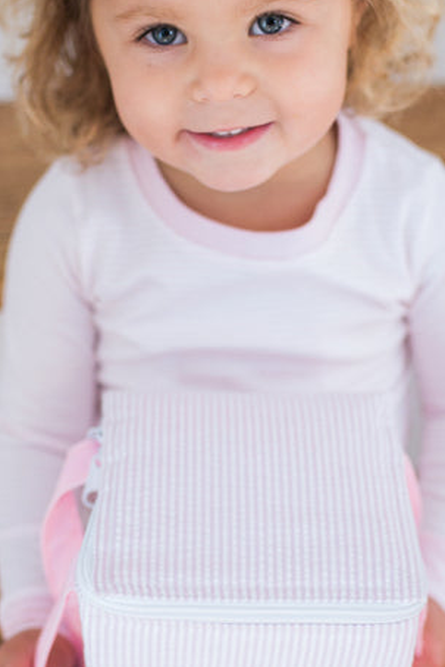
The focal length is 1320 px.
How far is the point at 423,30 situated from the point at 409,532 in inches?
14.7

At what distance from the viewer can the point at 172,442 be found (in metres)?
0.74

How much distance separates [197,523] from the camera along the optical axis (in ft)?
2.28

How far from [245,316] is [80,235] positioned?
13 centimetres

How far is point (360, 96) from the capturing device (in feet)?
3.08

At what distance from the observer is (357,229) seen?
90 centimetres

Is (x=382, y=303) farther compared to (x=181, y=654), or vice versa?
(x=382, y=303)

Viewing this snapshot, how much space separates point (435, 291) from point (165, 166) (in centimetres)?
20

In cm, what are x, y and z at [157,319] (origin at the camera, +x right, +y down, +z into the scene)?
(-4, -1, 90)

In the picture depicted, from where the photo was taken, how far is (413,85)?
0.98 m

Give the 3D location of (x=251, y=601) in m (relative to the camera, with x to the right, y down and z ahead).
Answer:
(0.01, 0.14, 0.66)

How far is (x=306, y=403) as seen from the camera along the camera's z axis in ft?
2.52

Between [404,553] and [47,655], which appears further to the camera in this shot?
[47,655]

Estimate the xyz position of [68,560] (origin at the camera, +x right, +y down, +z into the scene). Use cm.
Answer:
(-10, 14, 82)

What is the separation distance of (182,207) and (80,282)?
90 mm

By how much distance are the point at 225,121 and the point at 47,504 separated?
1.01ft

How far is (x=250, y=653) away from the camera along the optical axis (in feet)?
2.22

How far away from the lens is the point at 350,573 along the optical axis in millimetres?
674

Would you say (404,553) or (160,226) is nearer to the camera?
(404,553)

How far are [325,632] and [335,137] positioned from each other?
0.39 meters

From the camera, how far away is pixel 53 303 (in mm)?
918
